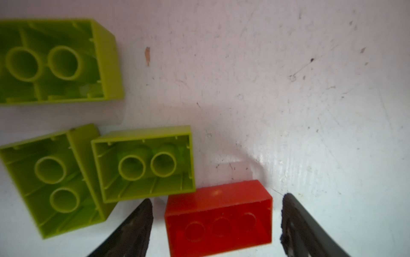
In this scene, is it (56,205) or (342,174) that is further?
(342,174)

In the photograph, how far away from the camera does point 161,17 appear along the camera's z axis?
8.2 cm

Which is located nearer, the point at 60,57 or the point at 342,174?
the point at 60,57

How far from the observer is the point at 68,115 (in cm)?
8.5

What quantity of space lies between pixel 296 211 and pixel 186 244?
0.067m

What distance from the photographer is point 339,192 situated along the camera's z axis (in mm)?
121

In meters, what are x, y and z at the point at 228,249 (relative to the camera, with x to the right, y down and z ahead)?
(0.014, 0.072, 0.090)

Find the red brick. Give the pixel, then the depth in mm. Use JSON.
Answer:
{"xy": [218, 222], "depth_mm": 89}

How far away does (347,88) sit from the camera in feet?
0.341

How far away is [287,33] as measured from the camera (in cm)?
9.2

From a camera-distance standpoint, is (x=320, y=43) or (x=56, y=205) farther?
(x=320, y=43)

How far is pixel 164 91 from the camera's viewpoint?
8.9cm

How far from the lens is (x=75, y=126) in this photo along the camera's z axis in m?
0.087

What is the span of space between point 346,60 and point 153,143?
0.140 m

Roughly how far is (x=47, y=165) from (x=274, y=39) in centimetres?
14.2

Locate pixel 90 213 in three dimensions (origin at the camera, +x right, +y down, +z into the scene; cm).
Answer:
(-6.4, 4.5, 7.9)

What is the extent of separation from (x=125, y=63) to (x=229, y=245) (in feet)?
0.398

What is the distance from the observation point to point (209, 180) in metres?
0.105
